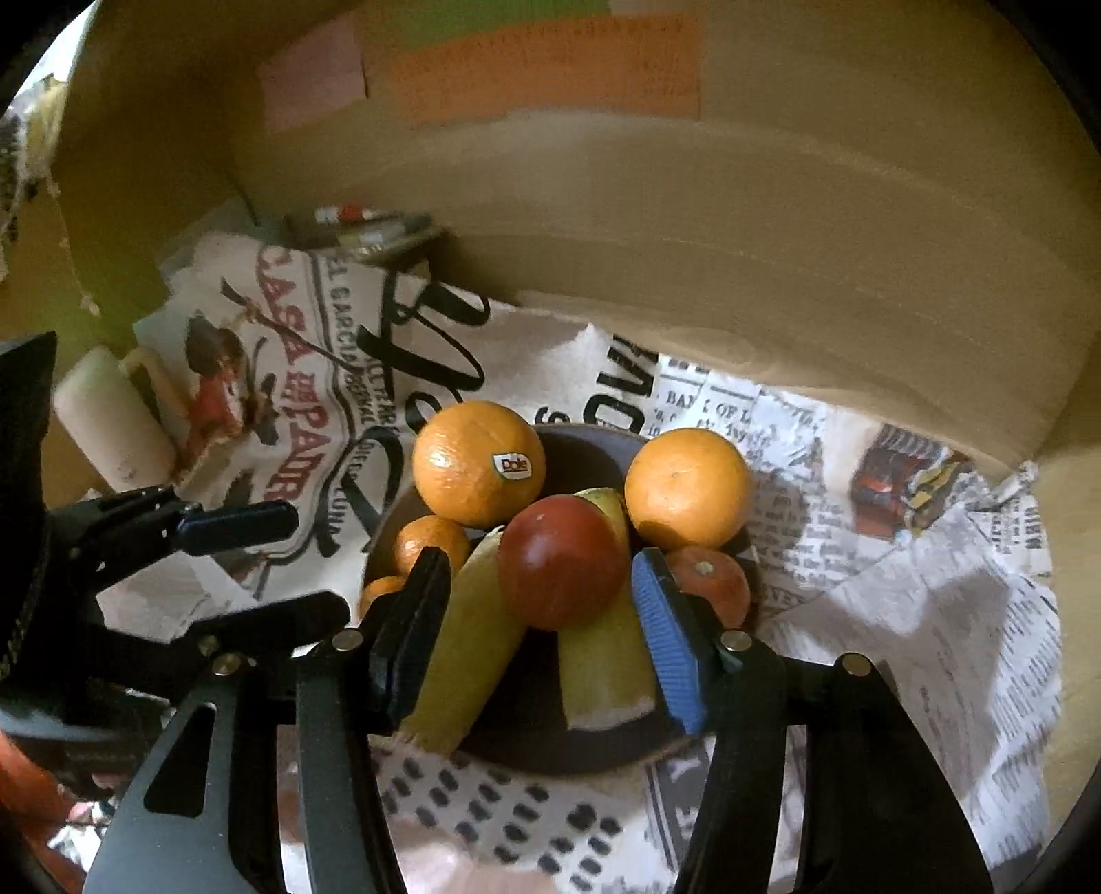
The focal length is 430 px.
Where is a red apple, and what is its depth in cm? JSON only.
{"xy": [561, 561], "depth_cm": 13.7}
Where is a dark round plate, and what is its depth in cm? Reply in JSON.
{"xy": [592, 747], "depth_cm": 14.0}
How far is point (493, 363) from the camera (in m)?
0.270
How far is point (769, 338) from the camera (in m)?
0.238
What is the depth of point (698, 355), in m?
0.272
